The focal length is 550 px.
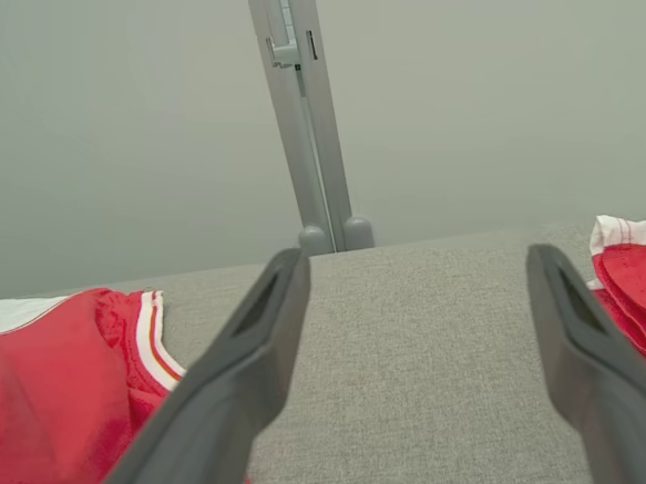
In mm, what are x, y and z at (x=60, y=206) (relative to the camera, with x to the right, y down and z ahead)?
(-353, -49, 784)

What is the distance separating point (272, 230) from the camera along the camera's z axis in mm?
794

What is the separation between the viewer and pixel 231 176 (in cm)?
75.6

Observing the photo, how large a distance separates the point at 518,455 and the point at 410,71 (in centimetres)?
53.5

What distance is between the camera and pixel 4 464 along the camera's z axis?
21.1cm

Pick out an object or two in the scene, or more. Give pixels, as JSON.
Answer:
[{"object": "shirt", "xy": [22, 378]}]

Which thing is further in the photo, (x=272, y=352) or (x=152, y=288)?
(x=152, y=288)

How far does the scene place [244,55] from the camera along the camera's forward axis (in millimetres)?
676

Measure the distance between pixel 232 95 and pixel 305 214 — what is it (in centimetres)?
19.0

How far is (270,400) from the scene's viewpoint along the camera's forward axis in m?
0.09

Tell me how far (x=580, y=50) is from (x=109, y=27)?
58.1cm

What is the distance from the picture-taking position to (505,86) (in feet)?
2.24

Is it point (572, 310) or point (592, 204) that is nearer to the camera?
point (572, 310)

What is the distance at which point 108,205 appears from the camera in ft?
2.56

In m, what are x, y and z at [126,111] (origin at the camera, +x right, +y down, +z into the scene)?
(-0.245, -0.165, 0.716)

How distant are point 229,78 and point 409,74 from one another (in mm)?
226

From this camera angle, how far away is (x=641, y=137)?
2.314 feet
